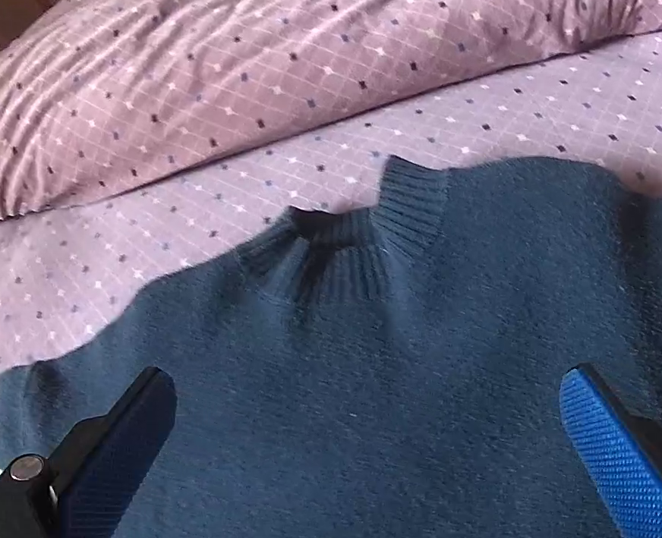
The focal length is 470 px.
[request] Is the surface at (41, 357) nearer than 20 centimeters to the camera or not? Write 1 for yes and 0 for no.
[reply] 0
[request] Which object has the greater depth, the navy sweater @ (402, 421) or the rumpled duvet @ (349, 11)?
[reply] the rumpled duvet
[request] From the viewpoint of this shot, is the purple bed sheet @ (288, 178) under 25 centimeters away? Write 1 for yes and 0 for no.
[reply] 0
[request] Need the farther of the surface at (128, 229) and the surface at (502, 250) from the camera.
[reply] That would be the surface at (128, 229).
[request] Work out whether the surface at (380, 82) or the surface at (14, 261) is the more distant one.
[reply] The surface at (14, 261) is further away.
